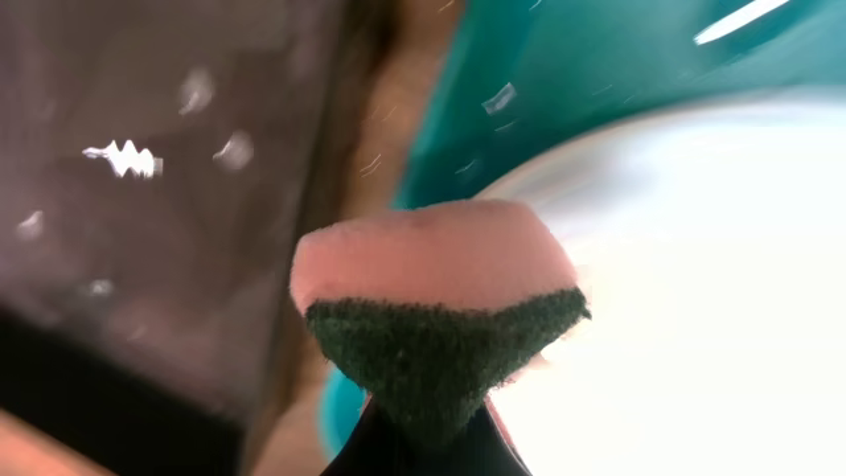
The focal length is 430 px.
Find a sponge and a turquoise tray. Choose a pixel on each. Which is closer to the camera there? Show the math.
Sponge: pixel (436, 292), depth ≈ 6.6 cm
Turquoise tray: pixel (562, 65), depth ≈ 10.8 cm
Comparison: 6.6 < 10.8
Closer: sponge
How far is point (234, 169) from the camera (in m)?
0.144
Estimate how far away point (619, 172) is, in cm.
11.3
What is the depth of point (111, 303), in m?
0.185
